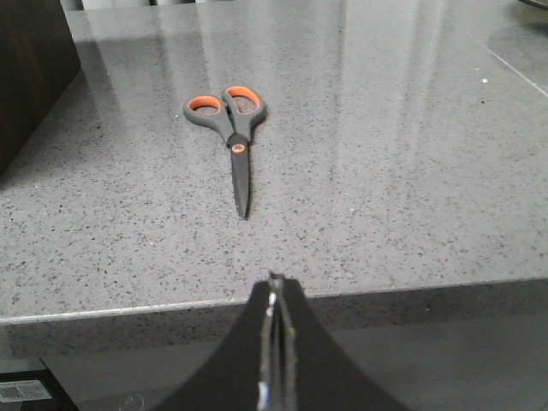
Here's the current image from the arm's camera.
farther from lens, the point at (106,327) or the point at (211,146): The point at (211,146)
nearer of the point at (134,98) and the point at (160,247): The point at (160,247)
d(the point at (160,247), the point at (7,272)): 0.097 m
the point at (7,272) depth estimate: 0.274 m
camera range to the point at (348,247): 0.279 m
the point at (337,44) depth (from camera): 0.572 m
